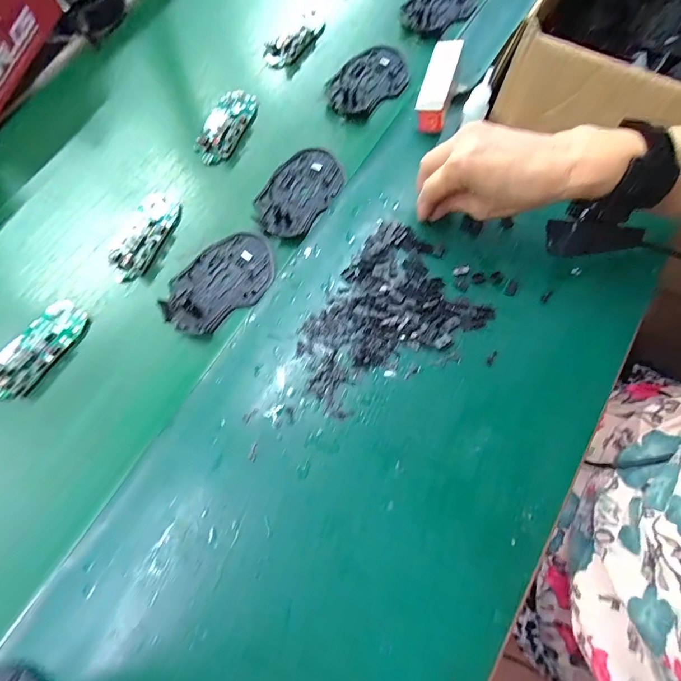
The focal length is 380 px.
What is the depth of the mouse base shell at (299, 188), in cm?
38.5
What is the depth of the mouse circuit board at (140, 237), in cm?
37.1
